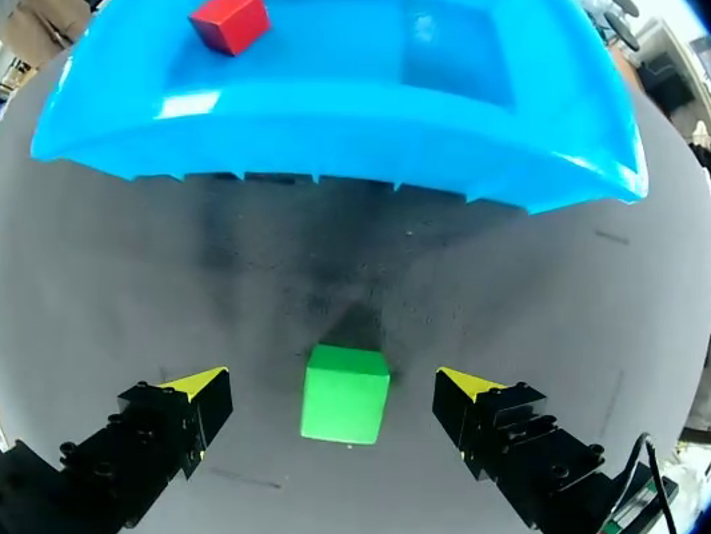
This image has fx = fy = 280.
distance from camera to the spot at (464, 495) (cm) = 12
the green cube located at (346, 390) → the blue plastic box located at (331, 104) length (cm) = 8
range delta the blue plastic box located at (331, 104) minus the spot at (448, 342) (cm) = -7
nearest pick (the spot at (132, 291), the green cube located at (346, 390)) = green cube located at (346, 390)
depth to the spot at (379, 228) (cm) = 12
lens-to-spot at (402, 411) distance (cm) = 12
